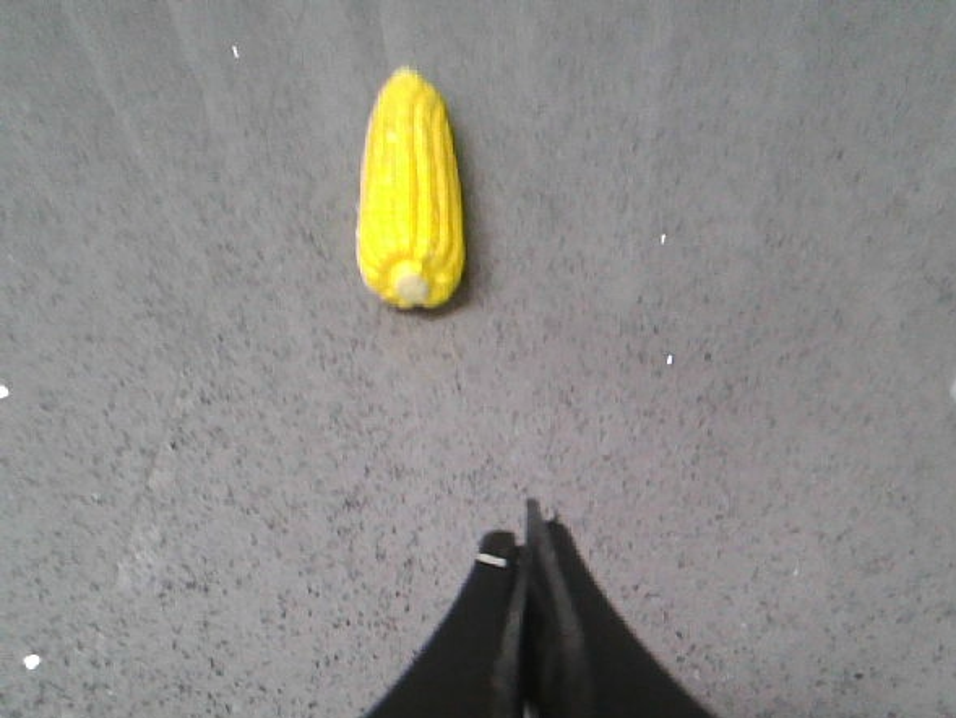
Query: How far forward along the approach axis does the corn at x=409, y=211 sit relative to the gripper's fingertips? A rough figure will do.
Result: Roughly 27 centimetres
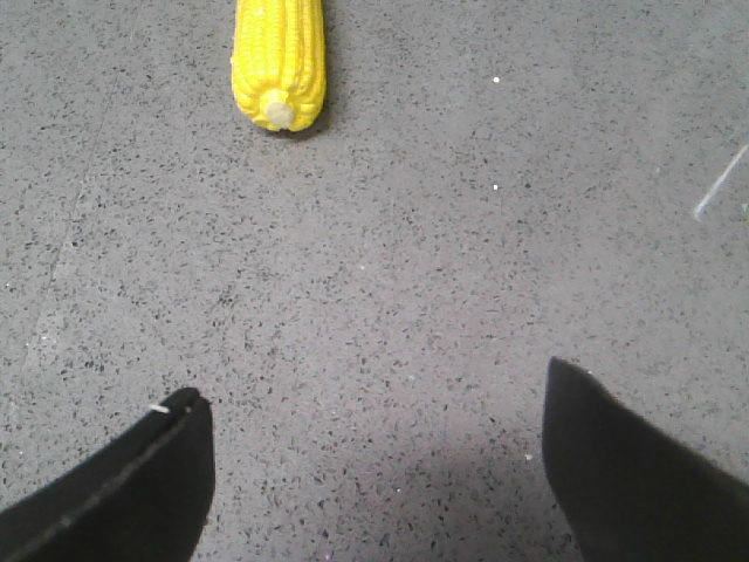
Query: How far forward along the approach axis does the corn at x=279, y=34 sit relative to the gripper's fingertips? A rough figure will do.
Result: Roughly 23 centimetres
